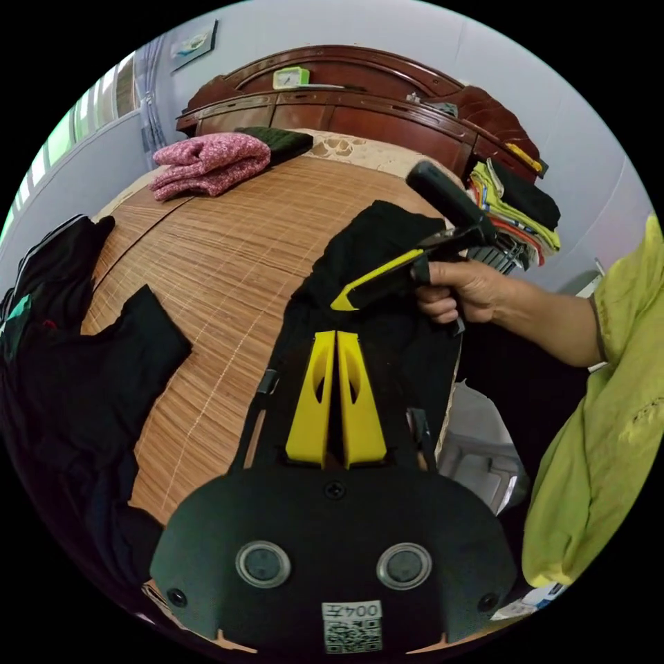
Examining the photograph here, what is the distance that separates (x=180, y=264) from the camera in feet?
0.968

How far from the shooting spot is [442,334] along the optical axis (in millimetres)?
249

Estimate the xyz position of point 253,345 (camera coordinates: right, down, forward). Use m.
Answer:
(-0.106, 0.010, 0.246)

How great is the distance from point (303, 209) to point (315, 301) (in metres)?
0.289

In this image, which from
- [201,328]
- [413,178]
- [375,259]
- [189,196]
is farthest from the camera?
[189,196]

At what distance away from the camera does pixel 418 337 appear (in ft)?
0.821

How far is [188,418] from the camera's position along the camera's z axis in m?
0.194

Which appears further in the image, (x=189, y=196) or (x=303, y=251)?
(x=189, y=196)

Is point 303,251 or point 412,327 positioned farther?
point 303,251

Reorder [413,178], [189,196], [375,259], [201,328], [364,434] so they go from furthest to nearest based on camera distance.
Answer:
[189,196] → [375,259] → [201,328] → [413,178] → [364,434]

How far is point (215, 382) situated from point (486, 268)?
0.357 meters

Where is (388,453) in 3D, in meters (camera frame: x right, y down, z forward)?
(0.020, 0.042, 0.062)

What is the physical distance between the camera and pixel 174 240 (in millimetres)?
323

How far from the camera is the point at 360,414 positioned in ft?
0.243

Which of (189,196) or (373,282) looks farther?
(189,196)

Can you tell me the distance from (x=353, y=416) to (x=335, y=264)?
25.3cm

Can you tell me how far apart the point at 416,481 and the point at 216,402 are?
9.42 inches

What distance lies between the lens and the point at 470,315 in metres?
0.204

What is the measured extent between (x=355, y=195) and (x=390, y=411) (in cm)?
56.8

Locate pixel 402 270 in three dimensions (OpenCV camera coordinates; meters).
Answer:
(0.069, -0.067, 0.182)

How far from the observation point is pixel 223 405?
0.209 m

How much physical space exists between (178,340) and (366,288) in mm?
259

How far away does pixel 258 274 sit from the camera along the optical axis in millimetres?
299
